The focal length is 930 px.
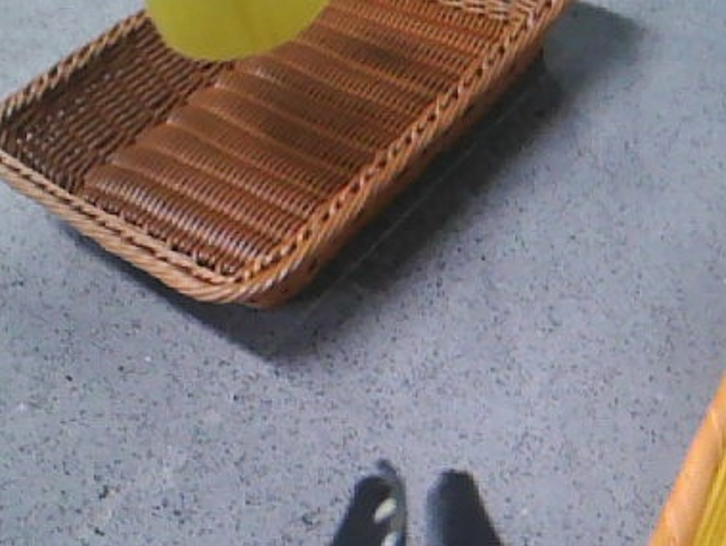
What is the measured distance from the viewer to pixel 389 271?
52.1 cm

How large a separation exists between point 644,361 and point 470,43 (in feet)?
0.871

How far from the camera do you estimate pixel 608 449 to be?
0.425 meters

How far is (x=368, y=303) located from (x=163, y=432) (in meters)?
0.125

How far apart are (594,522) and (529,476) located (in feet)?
0.117

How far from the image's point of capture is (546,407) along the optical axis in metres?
0.446

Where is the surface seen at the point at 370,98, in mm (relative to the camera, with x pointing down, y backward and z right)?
(-111, -601, 5)

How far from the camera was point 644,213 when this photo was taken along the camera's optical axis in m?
0.517

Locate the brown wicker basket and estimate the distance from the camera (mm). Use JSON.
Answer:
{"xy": [286, 94], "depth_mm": 620}

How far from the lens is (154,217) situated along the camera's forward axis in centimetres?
56.4

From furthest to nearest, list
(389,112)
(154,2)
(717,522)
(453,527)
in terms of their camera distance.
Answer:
(389,112)
(154,2)
(717,522)
(453,527)

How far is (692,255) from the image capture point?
1.611 ft

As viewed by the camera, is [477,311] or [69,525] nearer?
[69,525]

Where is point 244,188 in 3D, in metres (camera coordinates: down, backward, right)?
(-0.050, -0.566, -0.071)

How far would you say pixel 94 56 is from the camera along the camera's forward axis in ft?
1.950

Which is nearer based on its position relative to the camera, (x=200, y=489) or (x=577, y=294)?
(x=200, y=489)

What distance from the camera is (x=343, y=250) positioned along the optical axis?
535mm

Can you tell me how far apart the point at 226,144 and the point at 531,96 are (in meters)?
0.196

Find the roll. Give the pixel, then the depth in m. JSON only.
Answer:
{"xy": [249, 16], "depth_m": 0.479}
